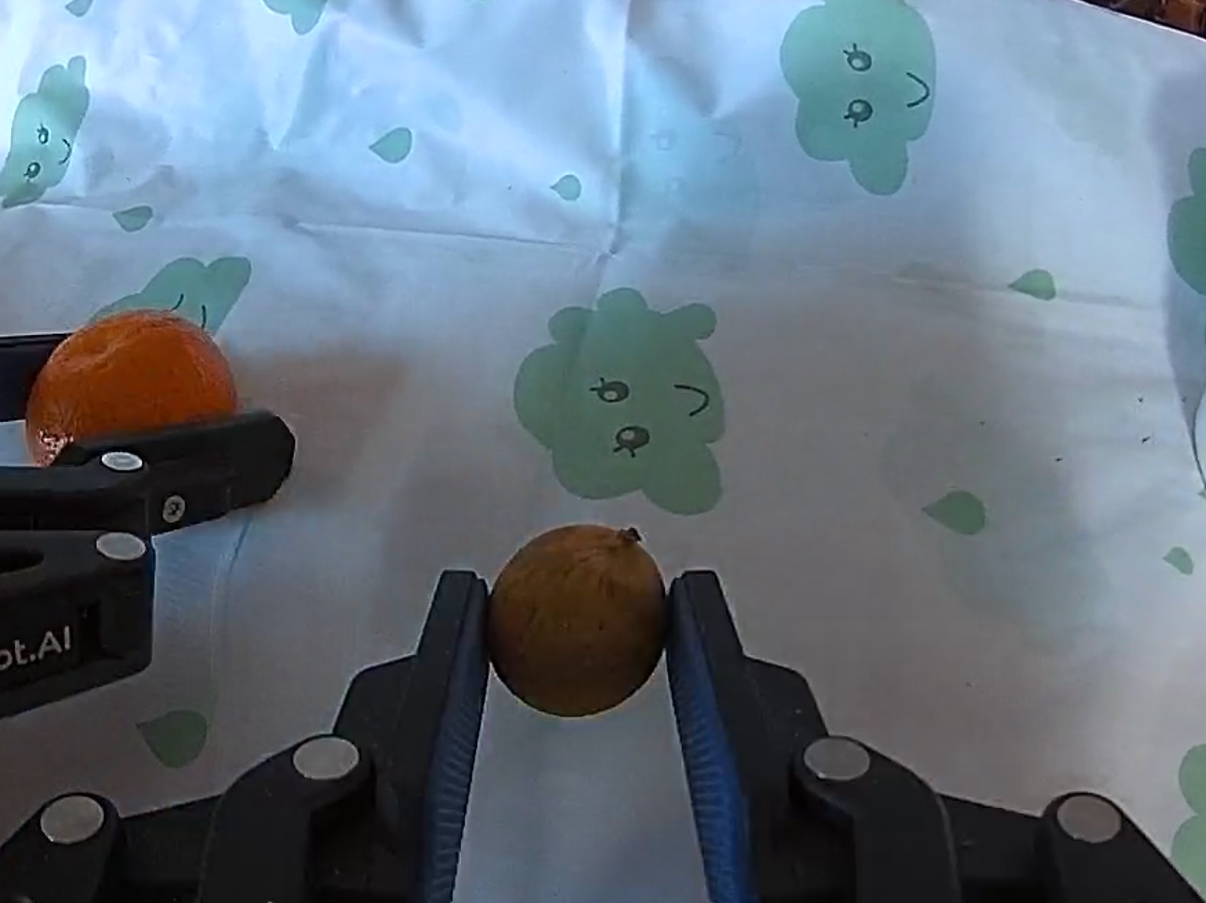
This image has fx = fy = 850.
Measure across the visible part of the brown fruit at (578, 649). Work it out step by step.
Real span ~ 2.7 cm
Edge pixels: (578, 525), (578, 717)
Apparent span = 717 - 525 = 192 px
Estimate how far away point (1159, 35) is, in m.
0.205
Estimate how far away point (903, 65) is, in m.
0.208
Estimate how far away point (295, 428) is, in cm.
17.8
